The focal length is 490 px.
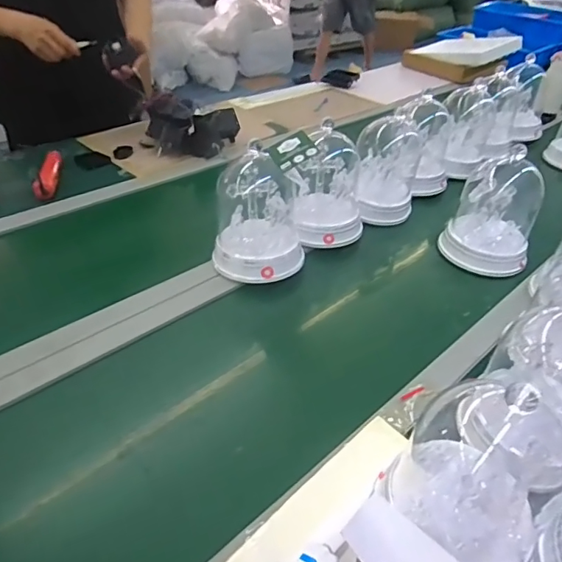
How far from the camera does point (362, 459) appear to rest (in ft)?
1.78

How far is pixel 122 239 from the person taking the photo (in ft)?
4.26

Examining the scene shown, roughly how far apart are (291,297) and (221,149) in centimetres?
46.4

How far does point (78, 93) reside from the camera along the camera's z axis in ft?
4.09

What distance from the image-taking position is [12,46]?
1.17 m

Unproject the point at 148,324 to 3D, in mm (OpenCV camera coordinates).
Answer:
(-204, 67, 748)

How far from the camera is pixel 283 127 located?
4.401ft

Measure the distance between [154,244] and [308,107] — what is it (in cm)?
62.2

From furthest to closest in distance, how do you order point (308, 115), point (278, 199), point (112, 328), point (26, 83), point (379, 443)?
point (308, 115) > point (26, 83) > point (278, 199) > point (112, 328) > point (379, 443)

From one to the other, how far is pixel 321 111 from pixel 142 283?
739mm

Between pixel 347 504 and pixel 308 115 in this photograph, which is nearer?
pixel 347 504

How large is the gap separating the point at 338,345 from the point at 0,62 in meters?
1.06

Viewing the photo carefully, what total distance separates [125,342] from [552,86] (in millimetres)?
1409

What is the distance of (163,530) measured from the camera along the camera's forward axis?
1.621 feet

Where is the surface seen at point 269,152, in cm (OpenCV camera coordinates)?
(-1.7, -19.4, 73.7)

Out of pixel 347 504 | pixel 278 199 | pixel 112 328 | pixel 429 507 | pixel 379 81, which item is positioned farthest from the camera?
pixel 379 81

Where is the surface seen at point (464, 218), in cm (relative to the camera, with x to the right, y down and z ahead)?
(33.0, -11.3, 88.1)

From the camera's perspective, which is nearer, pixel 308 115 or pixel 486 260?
pixel 486 260

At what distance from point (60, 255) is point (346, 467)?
971 millimetres

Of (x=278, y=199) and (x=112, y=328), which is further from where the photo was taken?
(x=278, y=199)

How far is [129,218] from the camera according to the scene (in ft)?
4.19

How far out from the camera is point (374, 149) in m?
0.92

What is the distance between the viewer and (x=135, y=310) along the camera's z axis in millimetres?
743
